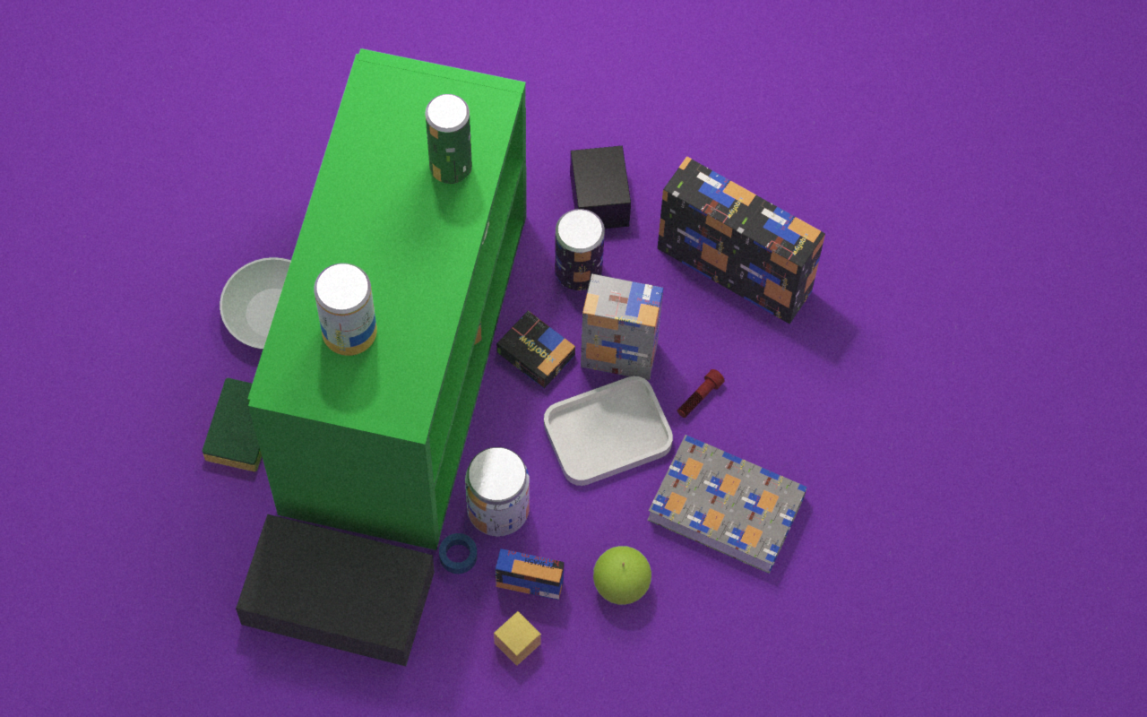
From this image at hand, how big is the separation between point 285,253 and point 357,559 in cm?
49.6

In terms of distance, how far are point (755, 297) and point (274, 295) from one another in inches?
26.04

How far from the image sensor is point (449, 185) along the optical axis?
2974mm

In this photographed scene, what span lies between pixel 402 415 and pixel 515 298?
504 mm

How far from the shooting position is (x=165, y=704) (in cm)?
305.4

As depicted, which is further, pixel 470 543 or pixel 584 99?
pixel 584 99

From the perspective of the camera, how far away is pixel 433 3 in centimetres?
350.9

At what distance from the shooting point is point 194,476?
318.7cm

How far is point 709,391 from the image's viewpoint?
3.234 m

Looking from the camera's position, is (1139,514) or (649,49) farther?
(649,49)

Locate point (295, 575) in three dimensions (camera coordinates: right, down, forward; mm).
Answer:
(-355, 278, 3061)

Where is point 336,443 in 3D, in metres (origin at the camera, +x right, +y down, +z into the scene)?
(-0.285, 0.102, 2.887)

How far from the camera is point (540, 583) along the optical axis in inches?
121.10

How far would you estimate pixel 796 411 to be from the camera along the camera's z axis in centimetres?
324.0

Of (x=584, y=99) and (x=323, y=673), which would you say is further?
(x=584, y=99)

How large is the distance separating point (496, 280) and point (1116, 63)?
968 mm

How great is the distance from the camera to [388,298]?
290.6 centimetres

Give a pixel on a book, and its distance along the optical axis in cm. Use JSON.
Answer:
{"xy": [727, 504], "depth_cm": 314.4}
